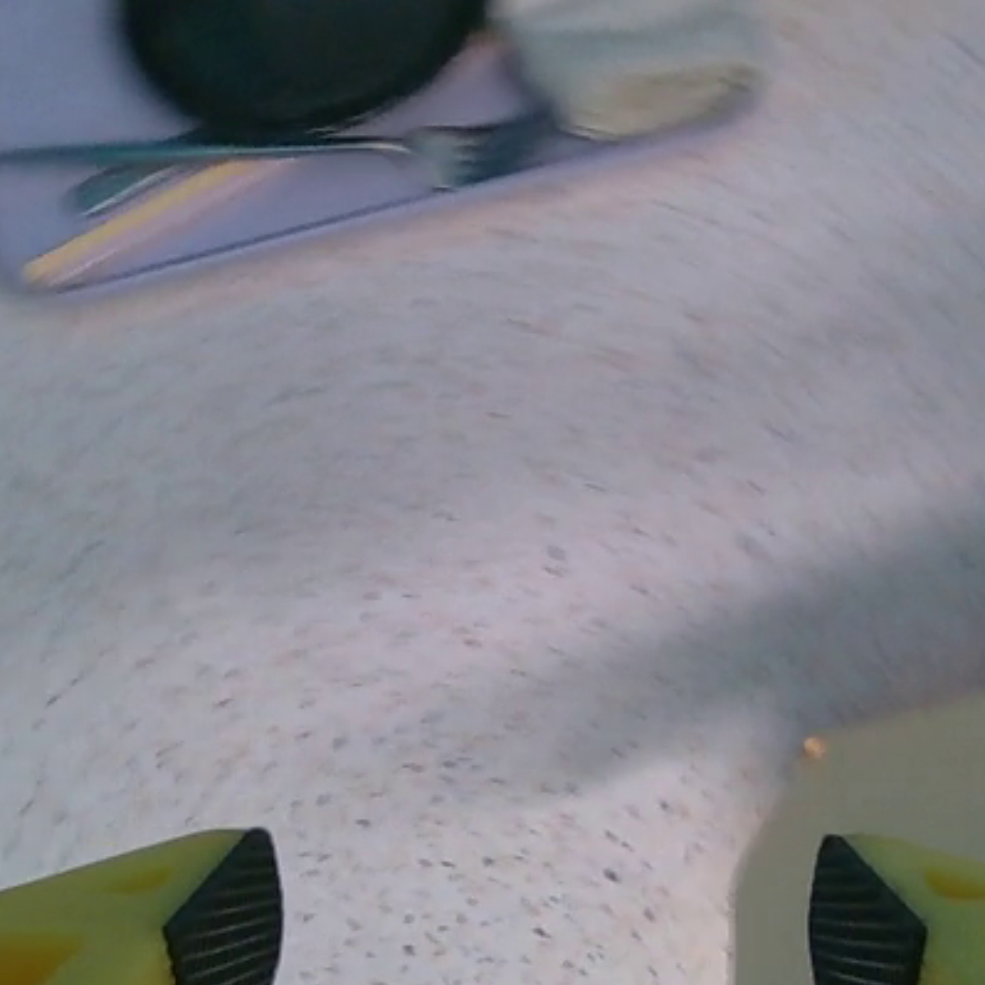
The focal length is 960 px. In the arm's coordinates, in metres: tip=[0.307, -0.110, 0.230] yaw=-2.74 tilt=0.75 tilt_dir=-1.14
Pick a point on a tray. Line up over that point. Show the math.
Tray: at (45, 75)
Where the gripper would land: (564, 829)
Offset right in the picture ≈ -0.206 m
Offset up in the picture ≈ 0.284 m
Picture right, in the arm's axes = (cos(yaw), sin(yaw)) = (cos(-2.74), sin(-2.74)) = (-0.920, -0.391)
Picture up, in the arm's axes = (-sin(yaw), cos(yaw)) = (0.391, -0.920)
Move = offset right × picture right + offset up × picture up = -0.206 × (-0.920, -0.391) + 0.284 × (0.391, -0.920) = (0.301, -0.181) m
New position = tip + move = (0.307, -0.110) + (0.301, -0.181) = (0.608, -0.291) m
Distance to move = √(0.301² + (-0.181)²) = 0.351 m
Already lined up (within 0.02 m)? 0.351 ≥ 0.02, so no
